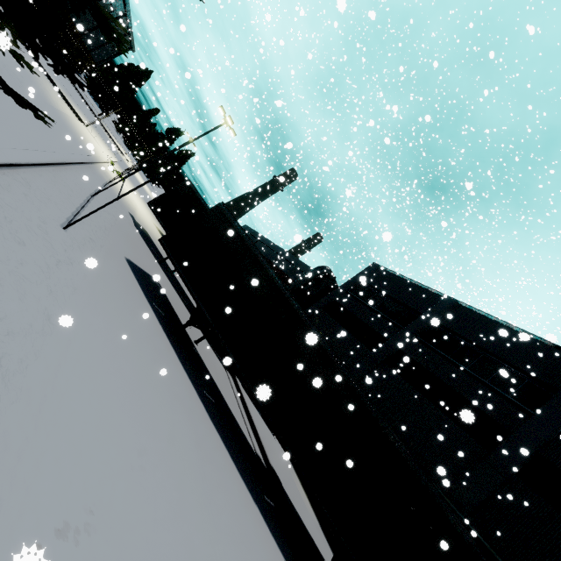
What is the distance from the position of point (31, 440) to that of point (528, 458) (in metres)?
17.3

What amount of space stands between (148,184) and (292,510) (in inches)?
2391

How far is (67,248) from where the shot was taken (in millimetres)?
6254

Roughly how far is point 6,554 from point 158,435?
3103 mm

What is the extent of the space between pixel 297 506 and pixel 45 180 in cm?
1312

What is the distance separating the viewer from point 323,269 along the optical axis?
93.6 ft

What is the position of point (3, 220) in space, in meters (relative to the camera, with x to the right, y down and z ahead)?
(-4.67, -1.01, 4.72)

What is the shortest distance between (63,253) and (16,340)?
311 cm

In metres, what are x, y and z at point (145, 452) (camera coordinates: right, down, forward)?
(-2.22, 2.84, 4.62)

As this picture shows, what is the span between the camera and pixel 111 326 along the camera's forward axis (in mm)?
6223

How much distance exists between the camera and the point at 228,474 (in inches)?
278

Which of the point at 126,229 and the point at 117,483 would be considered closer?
the point at 117,483

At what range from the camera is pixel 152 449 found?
191 inches

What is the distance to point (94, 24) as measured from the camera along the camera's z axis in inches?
2202

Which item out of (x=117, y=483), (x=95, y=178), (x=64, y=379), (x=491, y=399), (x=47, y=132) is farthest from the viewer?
(x=491, y=399)

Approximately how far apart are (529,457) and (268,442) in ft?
37.1

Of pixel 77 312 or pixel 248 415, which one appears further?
pixel 248 415

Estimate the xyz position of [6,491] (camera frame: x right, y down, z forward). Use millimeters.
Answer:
(-2459, 1892, 2518)

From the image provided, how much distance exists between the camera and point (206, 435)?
7.29 m

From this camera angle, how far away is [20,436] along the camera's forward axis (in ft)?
9.57

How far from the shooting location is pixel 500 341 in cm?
1667

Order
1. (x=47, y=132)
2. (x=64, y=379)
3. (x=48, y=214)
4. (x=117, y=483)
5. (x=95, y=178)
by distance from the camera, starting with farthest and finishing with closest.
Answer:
(x=95, y=178) > (x=47, y=132) > (x=48, y=214) > (x=64, y=379) > (x=117, y=483)

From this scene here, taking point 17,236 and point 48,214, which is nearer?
point 17,236
